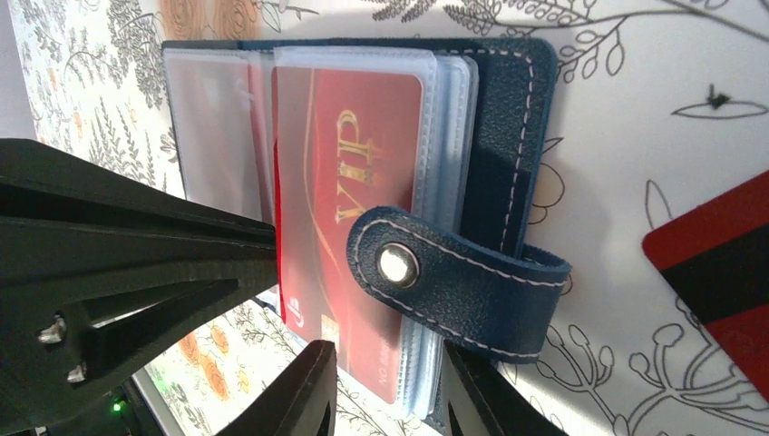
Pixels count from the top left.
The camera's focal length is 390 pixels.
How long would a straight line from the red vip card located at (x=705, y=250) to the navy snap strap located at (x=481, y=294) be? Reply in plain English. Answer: The segment joining the red vip card located at (x=705, y=250) and the navy snap strap located at (x=481, y=294) has a length of 1.5 inches.
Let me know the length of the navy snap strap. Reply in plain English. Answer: The longest side of the navy snap strap is approximately 1.7 inches.
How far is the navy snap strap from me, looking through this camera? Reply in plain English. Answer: The distance between the lens and the navy snap strap is 2.8 inches.
